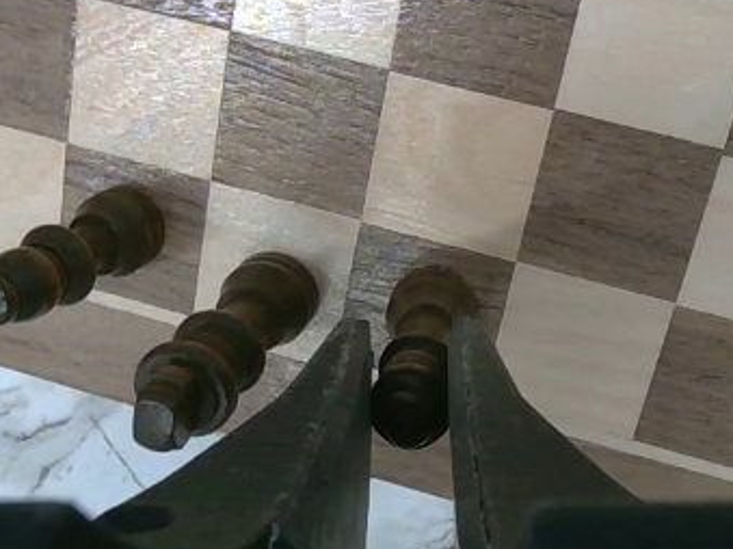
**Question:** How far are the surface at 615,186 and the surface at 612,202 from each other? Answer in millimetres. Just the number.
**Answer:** 3

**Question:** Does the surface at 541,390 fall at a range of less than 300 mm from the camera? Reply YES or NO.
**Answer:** YES

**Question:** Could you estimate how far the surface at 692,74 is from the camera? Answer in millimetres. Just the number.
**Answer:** 155

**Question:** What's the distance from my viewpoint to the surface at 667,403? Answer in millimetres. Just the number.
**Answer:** 177

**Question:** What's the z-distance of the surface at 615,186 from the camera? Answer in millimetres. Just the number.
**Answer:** 165

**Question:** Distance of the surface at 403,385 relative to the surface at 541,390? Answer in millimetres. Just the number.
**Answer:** 55

